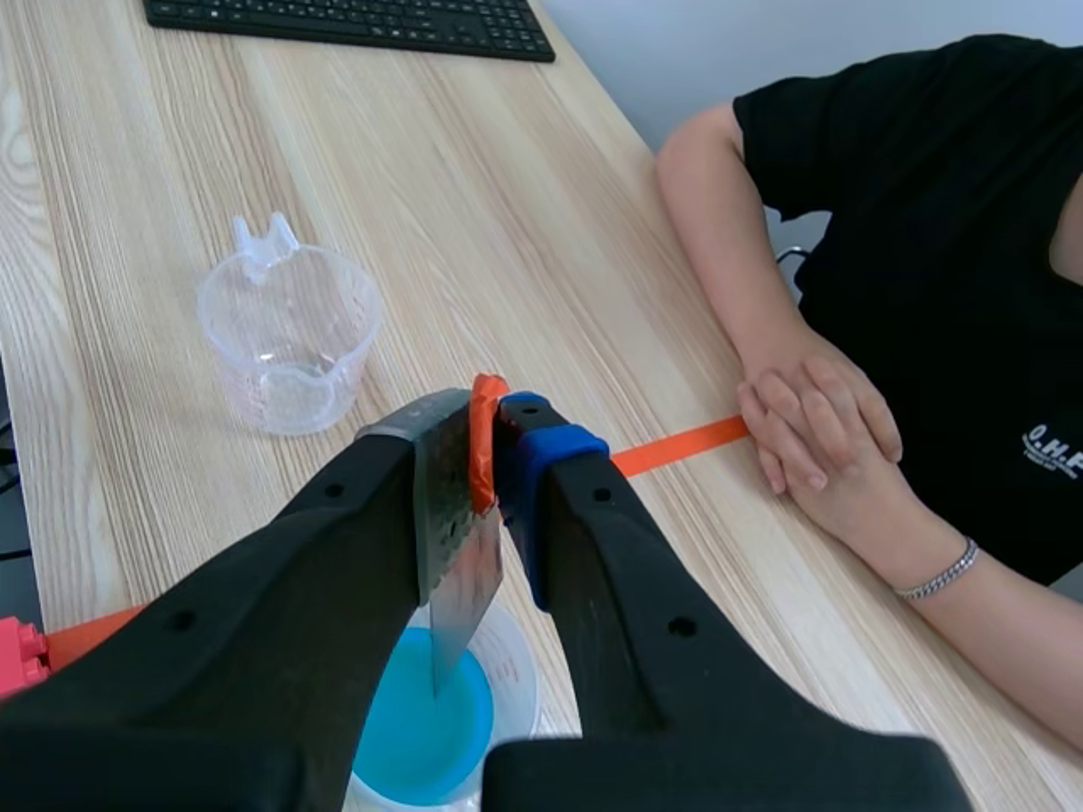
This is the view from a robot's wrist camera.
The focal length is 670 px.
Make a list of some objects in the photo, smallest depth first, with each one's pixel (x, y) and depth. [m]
- red plastic object: [68, 645], 0.311 m
- clear plastic measuring cup: [505, 657], 0.314 m
- cup with blue liquid: [418, 748], 0.327 m
- clear plastic measuring cup: [293, 327], 0.433 m
- silver chain bracelet: [943, 579], 0.463 m

